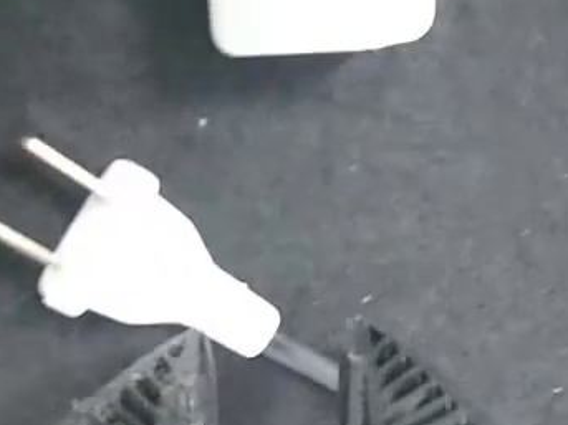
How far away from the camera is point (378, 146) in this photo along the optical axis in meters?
0.138

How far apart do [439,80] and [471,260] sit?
1.44 inches

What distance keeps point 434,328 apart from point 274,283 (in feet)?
0.122

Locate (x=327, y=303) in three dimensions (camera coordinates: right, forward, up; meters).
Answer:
(0.008, 0.140, -0.017)

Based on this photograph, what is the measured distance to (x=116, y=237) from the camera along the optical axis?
0.118 meters

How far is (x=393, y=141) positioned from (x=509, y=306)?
0.151 feet

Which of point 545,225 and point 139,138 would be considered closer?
point 139,138

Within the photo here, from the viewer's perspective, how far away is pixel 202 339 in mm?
121

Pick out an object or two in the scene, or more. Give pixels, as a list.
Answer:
- thin dark cord [303, 358]

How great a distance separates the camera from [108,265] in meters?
0.117

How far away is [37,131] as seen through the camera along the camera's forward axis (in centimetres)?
11.6

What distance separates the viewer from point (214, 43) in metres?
0.123

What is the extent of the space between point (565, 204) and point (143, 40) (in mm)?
92

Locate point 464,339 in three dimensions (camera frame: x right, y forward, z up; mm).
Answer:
(37, 154, -26)

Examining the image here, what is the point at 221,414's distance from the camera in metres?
0.136

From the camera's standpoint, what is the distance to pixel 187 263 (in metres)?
0.124

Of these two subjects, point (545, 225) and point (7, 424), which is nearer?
point (7, 424)
